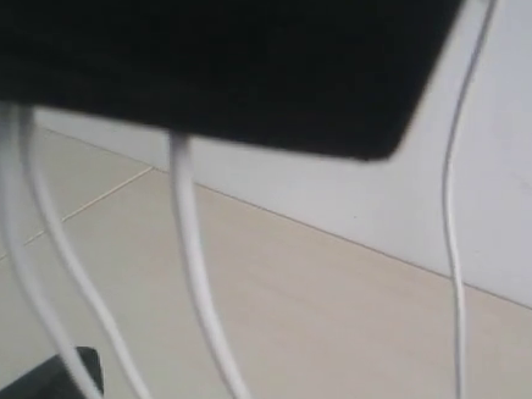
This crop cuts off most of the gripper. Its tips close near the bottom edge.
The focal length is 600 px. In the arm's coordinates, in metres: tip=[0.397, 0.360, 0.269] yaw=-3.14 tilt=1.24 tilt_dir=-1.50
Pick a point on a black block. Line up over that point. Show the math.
Black block: at (181, 42)
Spot straight below the gripper: below the picture
Error right in the picture ≈ 0.000 m
Error up in the picture ≈ -0.015 m, after correcting for the viewing angle (in raw pixels, the point is above the landing spot)
Picture right, in the arm's axes = (cos(yaw), sin(yaw)) = (cos(-3.14), sin(-3.14)) = (-1.000, -0.002)
Picture up, in the arm's axes = (-sin(yaw), cos(yaw)) = (0.002, -1.000)
Move = error right · picture right + error up · picture up = 0.000 · (-1.000, -0.002) + (-0.015) · (0.002, -1.000) = (0.000, 0.015) m
Target = tip + move = (0.397, 0.360) + (0.000, 0.015) = (0.397, 0.375) m
Distance to move = √(0.000² + 0.015²) = 0.015 m
Lined up before the move (within 0.02 m)? 0.015 < 0.02, so yes
